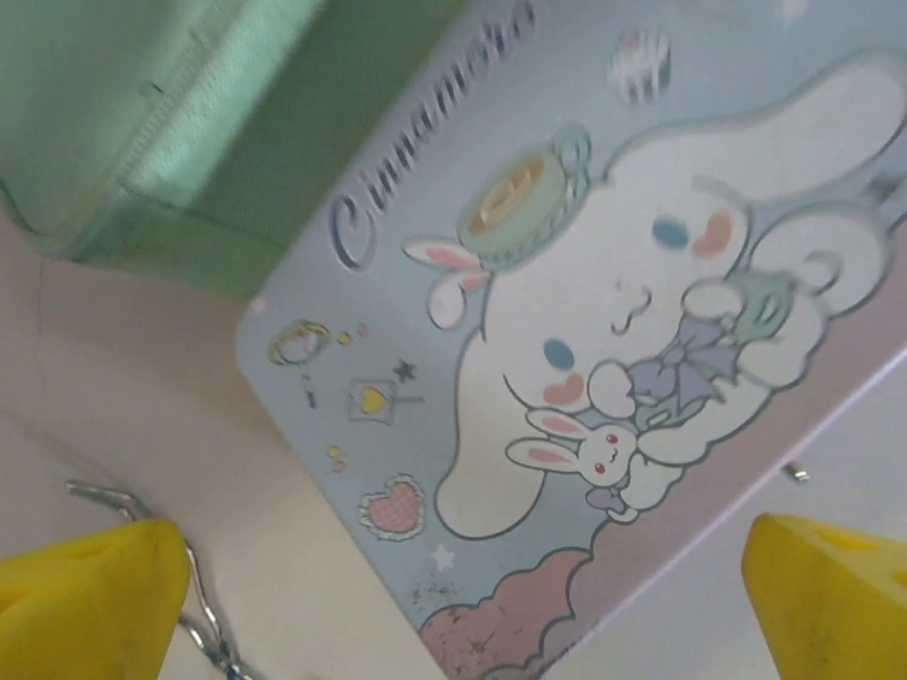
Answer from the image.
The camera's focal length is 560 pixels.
Prompt: To aim at the pastel cartoon tin at column 595, row 354, where should the TCP go, across and up or down?
Response: Right: 2.9 cm and up: 1.6 cm

Prompt: Estimate how far from the lens the pastel cartoon tin at column 595, row 354 is.
Response: 12.2 cm

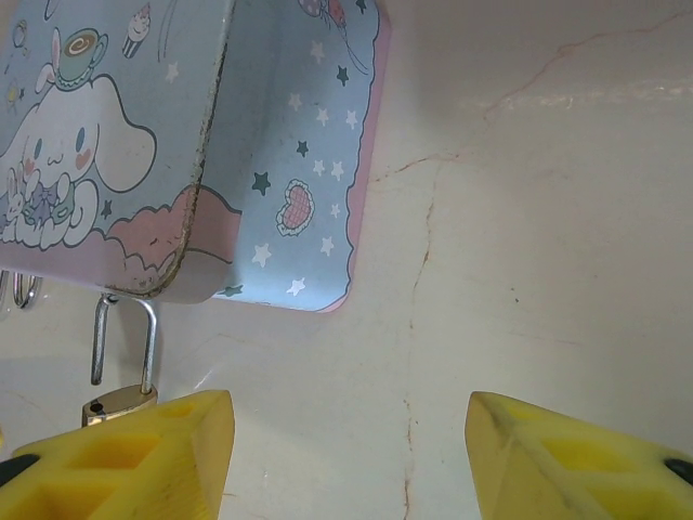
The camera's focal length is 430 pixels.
Prompt: Estimate how far from the lens the padlock at column 114, row 404 is.
Response: 18.2 cm

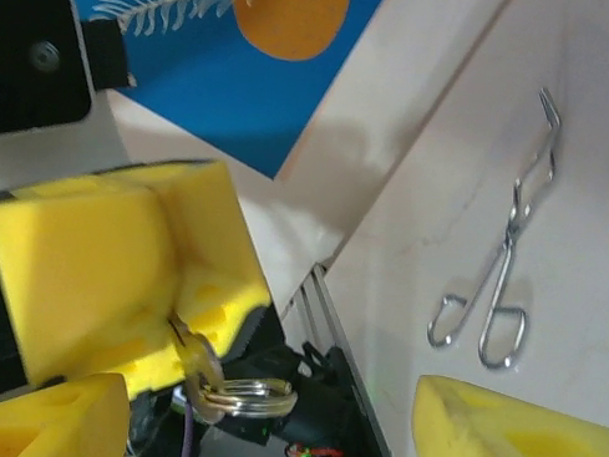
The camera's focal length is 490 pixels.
Prompt: Estimate how far from the lens the key at column 194, row 354 is.
Response: 10.3 cm

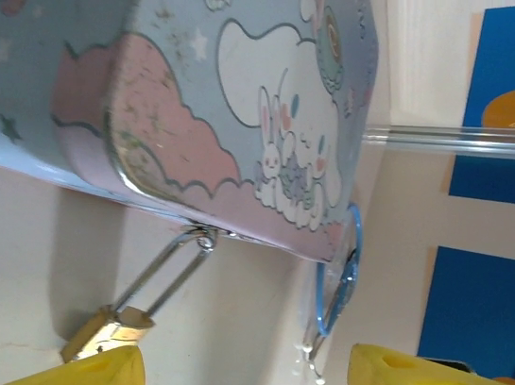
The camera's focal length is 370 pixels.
Prompt: Estimate how far from the lens the padlock at column 104, row 334 is.
Response: 14.1 cm

